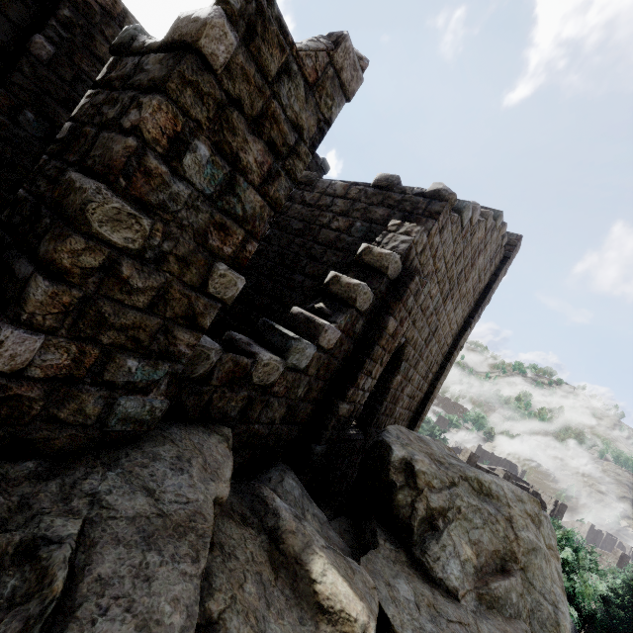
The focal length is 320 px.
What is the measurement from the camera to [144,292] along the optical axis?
2.35 metres

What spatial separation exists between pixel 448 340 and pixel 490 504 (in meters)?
7.71

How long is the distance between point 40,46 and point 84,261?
533 cm

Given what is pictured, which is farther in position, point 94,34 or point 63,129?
point 94,34

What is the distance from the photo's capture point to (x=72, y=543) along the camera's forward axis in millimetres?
1758

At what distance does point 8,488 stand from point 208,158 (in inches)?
98.2

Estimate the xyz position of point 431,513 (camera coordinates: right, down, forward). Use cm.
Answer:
(213, 364, 584)

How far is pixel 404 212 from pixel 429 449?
18.2 feet

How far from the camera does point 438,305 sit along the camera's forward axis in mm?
10352

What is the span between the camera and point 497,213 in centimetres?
1138

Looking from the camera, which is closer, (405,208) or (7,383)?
(7,383)

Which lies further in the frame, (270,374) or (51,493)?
(270,374)

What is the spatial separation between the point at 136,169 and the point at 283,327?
11.2 feet

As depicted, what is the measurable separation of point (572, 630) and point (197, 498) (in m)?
10.7

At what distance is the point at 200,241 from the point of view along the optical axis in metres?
2.53

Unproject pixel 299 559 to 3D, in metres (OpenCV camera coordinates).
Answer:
(-0.17, 2.33, 3.04)

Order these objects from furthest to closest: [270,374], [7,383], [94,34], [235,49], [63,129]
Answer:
[94,34], [270,374], [63,129], [235,49], [7,383]

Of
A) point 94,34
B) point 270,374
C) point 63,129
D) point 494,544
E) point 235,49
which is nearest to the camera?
point 235,49

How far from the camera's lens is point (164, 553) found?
2008 millimetres

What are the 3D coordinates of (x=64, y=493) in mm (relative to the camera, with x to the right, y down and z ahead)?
(-1662, 1166, 2090)

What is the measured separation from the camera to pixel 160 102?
1.97 m

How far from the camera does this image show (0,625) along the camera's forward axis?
1.35 metres

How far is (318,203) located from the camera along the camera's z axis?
29.1 ft
